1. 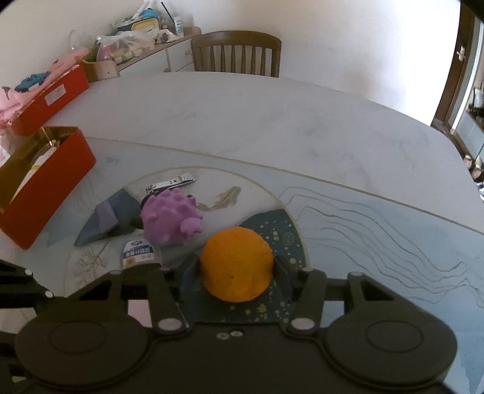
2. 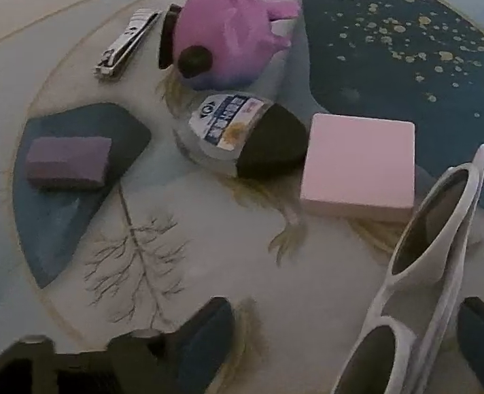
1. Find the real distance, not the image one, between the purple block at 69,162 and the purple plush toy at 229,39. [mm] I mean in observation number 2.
83
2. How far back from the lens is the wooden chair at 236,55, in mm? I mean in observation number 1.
933
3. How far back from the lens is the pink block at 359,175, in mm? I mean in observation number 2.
186
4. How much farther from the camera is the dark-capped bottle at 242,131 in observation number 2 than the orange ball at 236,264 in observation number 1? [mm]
72
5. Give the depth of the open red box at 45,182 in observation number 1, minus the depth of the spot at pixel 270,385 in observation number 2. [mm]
52
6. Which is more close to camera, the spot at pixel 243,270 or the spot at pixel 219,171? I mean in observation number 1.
spot at pixel 243,270
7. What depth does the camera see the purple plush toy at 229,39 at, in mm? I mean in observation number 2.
196
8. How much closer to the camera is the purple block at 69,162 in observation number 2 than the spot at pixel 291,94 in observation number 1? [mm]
175
